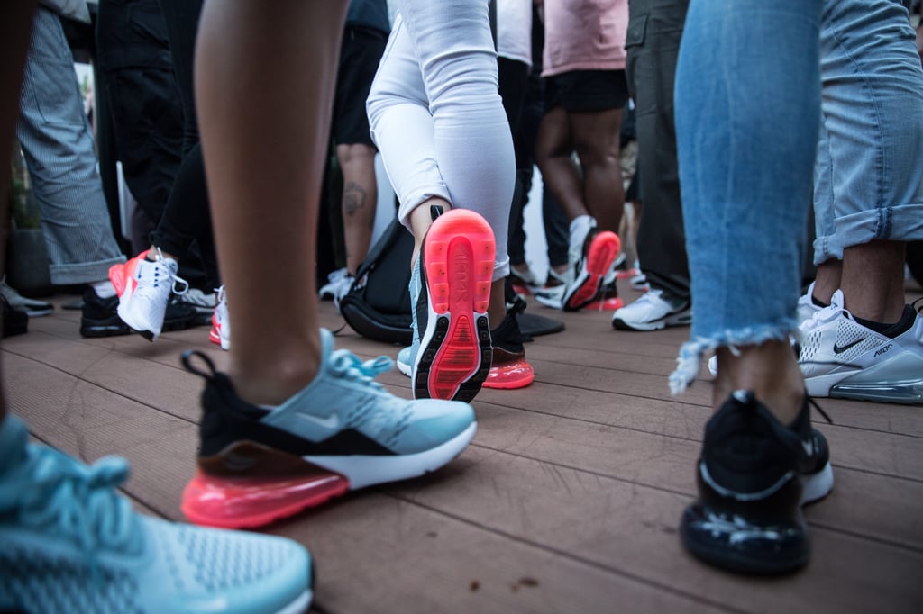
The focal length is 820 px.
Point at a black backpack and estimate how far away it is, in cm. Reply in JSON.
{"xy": [383, 290], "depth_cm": 151.9}
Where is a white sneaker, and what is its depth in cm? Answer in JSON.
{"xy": [146, 292], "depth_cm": 149.6}
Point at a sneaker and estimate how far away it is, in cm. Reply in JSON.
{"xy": [315, 443], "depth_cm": 75.2}
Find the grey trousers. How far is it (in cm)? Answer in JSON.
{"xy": [64, 160], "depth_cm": 184.3}
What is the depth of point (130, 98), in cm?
205.1
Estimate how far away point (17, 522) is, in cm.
56.7
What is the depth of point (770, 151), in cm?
67.6
